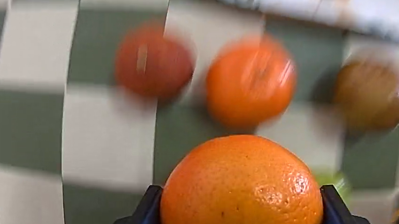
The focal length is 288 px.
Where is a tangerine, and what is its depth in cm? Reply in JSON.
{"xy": [251, 81], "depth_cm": 18.9}
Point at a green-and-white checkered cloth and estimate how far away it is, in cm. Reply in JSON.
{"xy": [2, 86], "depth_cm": 19.4}
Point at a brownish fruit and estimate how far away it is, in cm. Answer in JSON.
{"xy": [374, 93], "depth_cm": 19.9}
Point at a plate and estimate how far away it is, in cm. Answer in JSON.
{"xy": [312, 1], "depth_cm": 22.4}
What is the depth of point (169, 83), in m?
0.18
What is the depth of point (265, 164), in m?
0.09
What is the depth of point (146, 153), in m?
0.22
